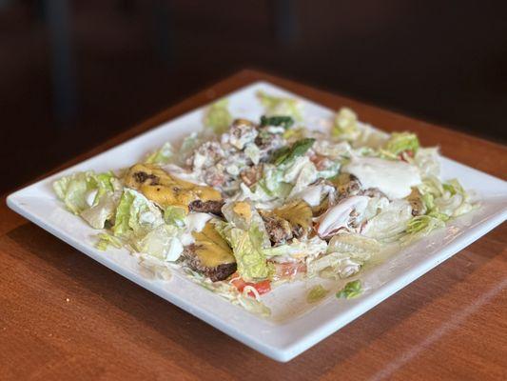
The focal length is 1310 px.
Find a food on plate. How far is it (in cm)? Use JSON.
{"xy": [270, 201], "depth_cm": 83.5}
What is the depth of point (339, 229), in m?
0.786
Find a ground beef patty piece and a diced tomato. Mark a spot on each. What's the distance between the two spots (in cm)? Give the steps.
Ground beef patty piece: pixel (204, 270), depth ≈ 76.1 cm
Diced tomato: pixel (256, 286), depth ≈ 75.3 cm
Gap across the image ≈ 3.1 cm
Depth gap = 76.1 - 75.3 = 0.8 cm
Distance = √(gap across the image² + depth gap²) = √(3.1² + 0.8²) = 3.2 cm
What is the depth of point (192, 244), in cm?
77.8
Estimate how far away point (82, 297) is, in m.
0.771
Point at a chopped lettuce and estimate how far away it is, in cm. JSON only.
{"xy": [246, 240], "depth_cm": 76.3}
